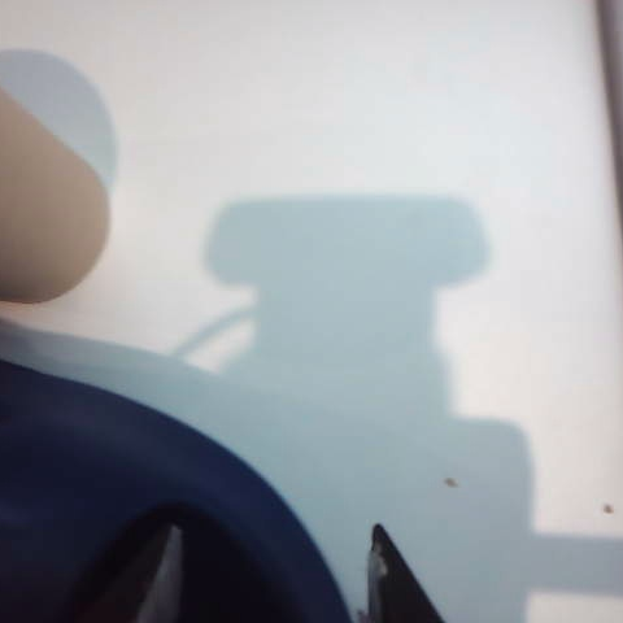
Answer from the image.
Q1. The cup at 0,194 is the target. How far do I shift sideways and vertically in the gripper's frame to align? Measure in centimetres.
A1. Left 6.3 centimetres and up 3.6 centimetres

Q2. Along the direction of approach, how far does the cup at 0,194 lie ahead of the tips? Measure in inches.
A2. 2.3 inches

